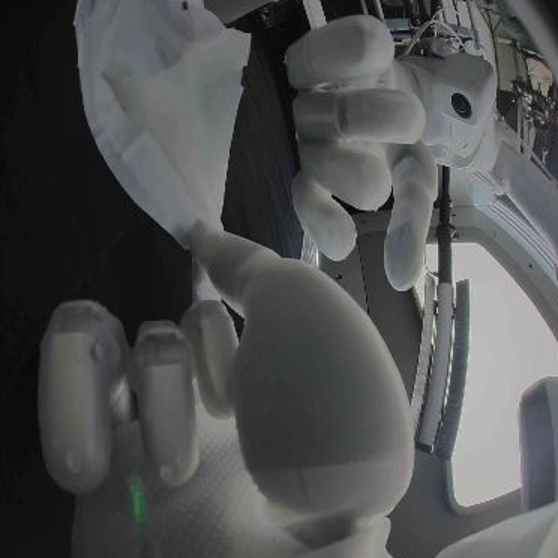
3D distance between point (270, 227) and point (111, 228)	118.4cm
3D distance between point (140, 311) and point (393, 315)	172.7cm
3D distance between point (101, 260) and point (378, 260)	218.0cm
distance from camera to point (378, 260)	198.1cm
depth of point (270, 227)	149.5cm
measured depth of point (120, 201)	40.3cm
